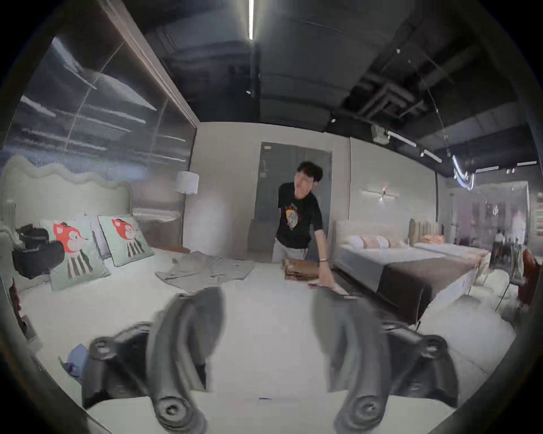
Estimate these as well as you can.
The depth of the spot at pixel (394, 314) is 1132 millimeters.
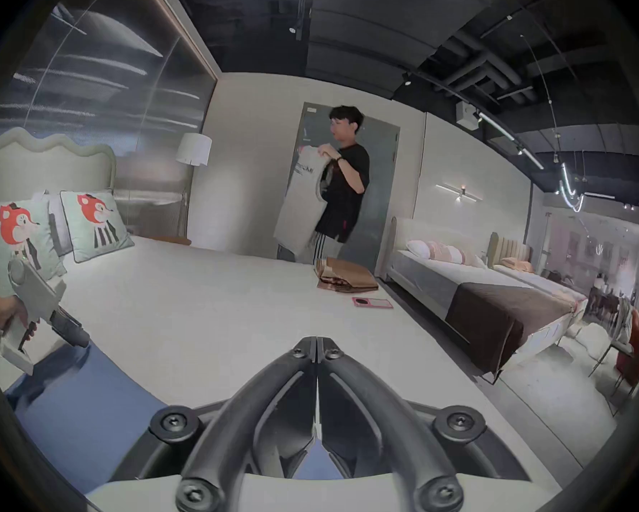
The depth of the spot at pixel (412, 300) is 2218 millimeters.
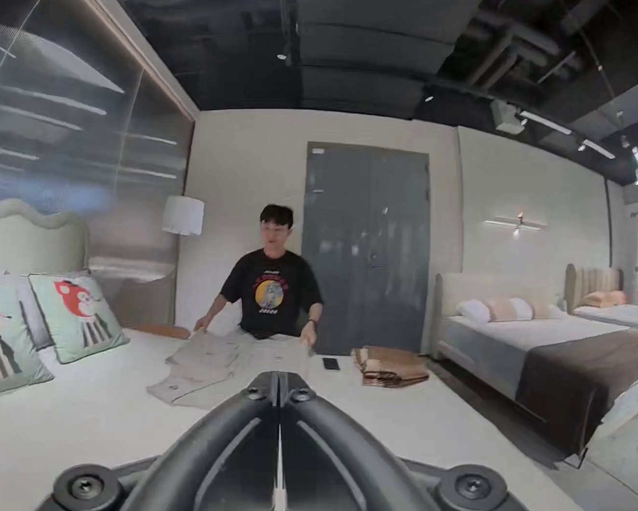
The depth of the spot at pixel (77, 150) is 1171 millimeters.
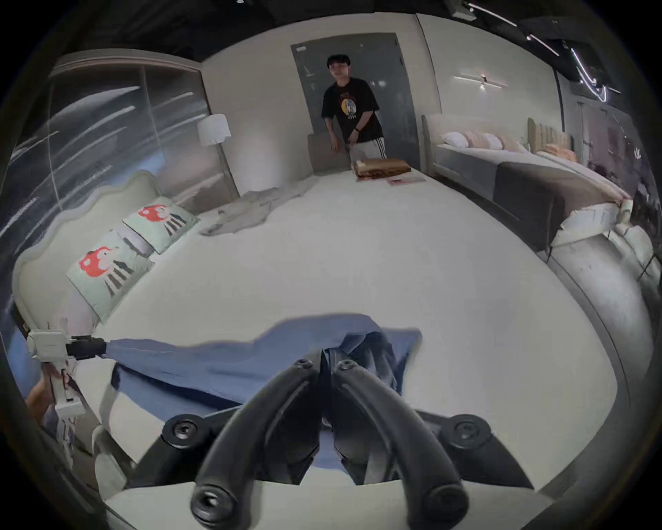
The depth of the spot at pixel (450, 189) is 623 millimeters.
